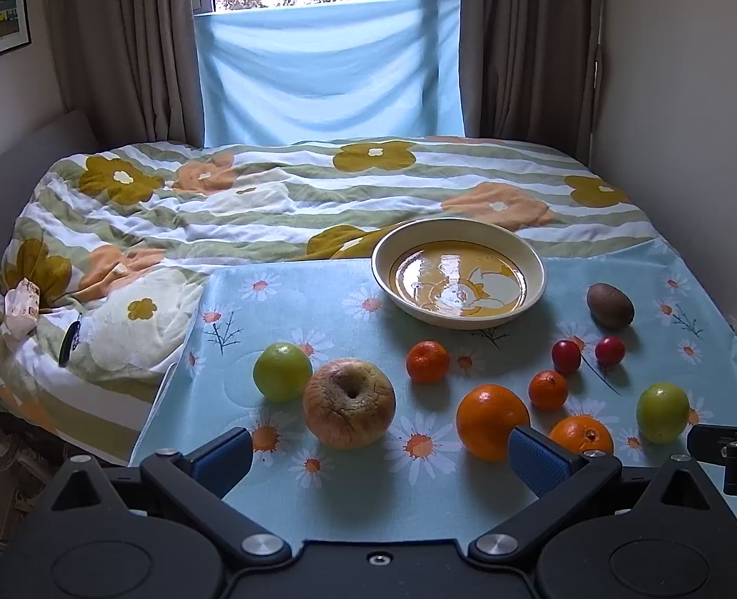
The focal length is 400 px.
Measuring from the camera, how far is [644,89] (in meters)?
0.949

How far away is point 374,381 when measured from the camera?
0.291m

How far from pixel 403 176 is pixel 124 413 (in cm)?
93.5

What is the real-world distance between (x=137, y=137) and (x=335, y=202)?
1.058 meters

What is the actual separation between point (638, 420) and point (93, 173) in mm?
1449

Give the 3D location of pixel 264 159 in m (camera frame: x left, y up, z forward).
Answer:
(0.343, 0.467, 1.228)

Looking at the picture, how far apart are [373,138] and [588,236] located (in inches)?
32.81

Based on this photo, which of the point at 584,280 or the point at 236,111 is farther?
the point at 236,111

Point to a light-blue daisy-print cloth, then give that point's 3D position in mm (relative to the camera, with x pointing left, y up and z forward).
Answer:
(333,312), at (38, -14, 434)

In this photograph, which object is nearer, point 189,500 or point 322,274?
point 189,500

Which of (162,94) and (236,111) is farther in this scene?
(236,111)

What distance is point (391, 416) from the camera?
11.28 inches

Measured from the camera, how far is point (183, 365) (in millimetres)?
357

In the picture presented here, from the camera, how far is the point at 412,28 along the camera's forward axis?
134.4cm

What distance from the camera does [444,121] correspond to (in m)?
1.609

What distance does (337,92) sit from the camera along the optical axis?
1.517 m

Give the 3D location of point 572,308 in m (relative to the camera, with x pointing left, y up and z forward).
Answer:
(-0.237, -0.006, 0.418)

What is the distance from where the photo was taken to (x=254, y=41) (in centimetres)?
135.0
